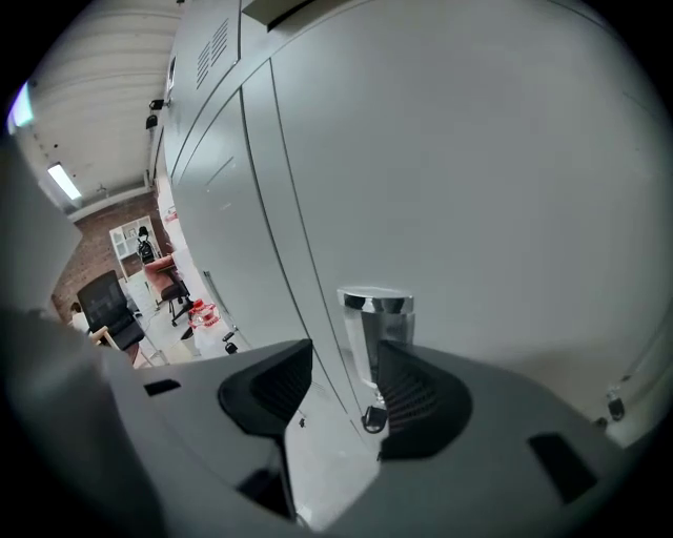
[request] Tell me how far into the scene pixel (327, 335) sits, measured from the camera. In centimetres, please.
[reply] roughly 12.3 cm
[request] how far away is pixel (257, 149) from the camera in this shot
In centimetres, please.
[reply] roughly 8.0 cm
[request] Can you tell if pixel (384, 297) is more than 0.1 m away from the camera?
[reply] no
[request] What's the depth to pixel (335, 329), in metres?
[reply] roughly 0.113 m
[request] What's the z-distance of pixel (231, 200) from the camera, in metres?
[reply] roughly 0.120 m
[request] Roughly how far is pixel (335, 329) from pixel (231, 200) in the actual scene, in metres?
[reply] roughly 0.141 m
